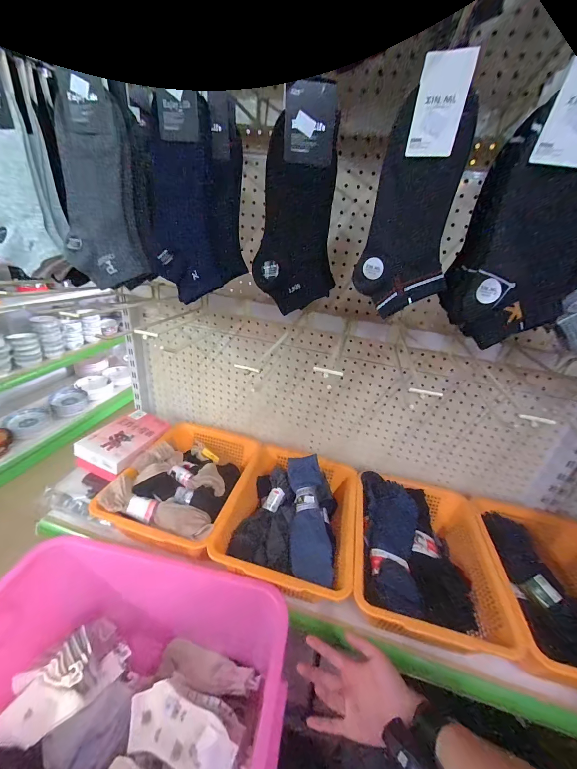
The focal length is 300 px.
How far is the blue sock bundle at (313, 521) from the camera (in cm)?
70.2
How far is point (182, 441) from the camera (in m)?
0.745
